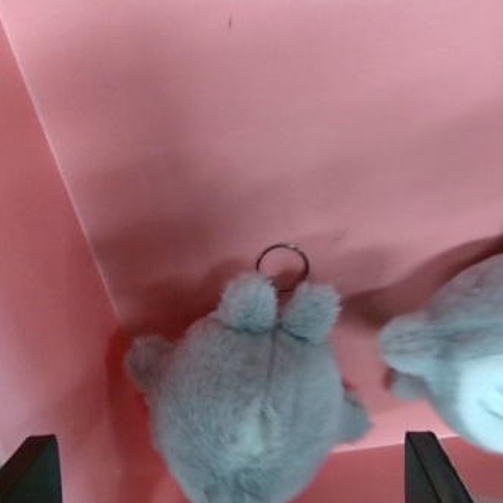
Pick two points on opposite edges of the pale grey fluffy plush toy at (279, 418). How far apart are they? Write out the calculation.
Actual size ~ 8.3 cm
Edges: (167, 463), (347, 391)
Size in the image = sqrt((347 - 167)**2 + (463 - 391)**2) = 194 px
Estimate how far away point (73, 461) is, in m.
0.238
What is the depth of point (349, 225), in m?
0.258
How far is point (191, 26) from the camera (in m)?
0.224
